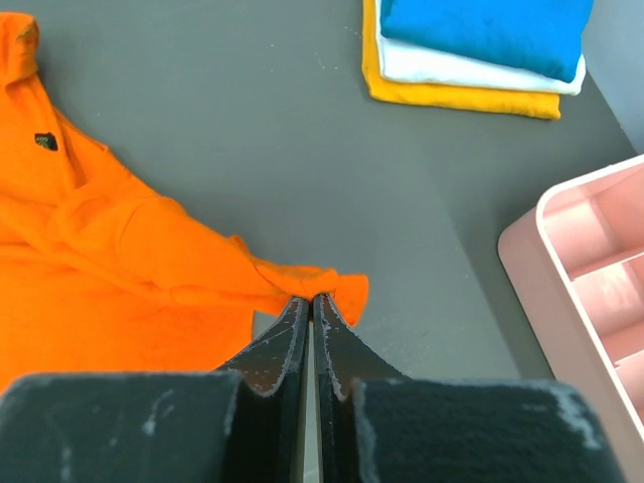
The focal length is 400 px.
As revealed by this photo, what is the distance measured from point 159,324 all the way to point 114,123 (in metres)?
0.192

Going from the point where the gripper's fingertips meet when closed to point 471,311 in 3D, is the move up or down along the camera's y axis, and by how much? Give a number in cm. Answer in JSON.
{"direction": "down", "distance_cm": 3.6}

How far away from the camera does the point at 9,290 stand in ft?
1.057

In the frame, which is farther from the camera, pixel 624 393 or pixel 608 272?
pixel 608 272

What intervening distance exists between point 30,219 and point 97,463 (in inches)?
14.30

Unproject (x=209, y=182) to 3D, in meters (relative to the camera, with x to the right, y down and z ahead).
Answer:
(-0.100, -0.056, 0.352)

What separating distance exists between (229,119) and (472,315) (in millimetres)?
279

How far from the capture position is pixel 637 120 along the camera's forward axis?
40.7cm

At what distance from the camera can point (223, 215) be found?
0.345 meters

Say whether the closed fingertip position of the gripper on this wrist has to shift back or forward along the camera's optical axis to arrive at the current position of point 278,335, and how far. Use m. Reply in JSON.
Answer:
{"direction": "back", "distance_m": 0.050}

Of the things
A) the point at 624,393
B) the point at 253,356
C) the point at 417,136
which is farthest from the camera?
the point at 417,136

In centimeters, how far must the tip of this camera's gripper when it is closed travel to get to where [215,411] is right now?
11.7

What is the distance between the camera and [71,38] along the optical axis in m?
0.381

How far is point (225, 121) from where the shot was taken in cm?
36.6

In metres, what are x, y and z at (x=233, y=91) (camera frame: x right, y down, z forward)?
(-0.084, -0.146, 0.374)

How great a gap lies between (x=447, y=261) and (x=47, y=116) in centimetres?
36.9

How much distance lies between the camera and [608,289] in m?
0.337

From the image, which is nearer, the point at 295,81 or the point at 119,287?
the point at 119,287

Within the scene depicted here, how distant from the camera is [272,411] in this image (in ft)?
0.150

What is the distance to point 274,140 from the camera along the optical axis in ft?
1.192

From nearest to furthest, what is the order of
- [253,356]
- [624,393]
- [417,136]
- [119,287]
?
[253,356] < [624,393] < [119,287] < [417,136]

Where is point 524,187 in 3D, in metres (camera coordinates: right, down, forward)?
(0.187, -0.053, 0.360)

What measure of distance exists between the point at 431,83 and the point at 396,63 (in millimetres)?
42

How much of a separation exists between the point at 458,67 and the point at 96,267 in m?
0.338

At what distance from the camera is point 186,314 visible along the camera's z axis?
0.323 m

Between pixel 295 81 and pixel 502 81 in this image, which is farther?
pixel 295 81

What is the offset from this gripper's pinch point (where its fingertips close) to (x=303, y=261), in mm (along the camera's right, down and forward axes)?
(-12, -6, 190)
